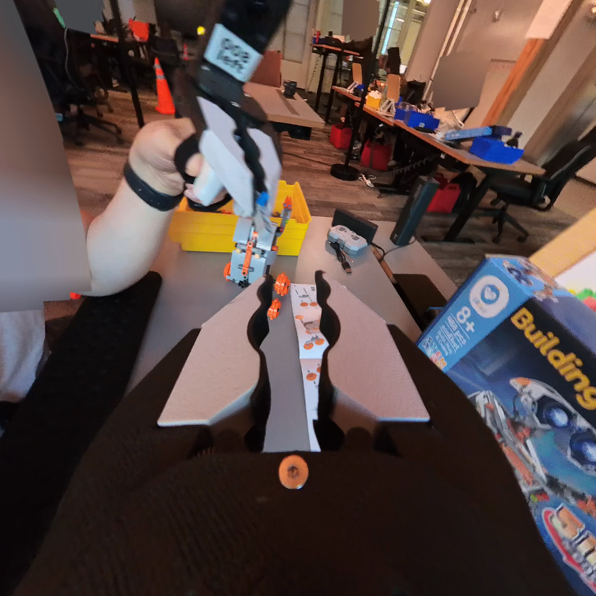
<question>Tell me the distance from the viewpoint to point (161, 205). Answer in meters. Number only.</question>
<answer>0.30</answer>
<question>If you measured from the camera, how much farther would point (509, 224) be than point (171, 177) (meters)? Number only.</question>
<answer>2.68</answer>
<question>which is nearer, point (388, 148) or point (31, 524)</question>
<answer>point (31, 524)</answer>
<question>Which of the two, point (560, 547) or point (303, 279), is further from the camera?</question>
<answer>point (303, 279)</answer>
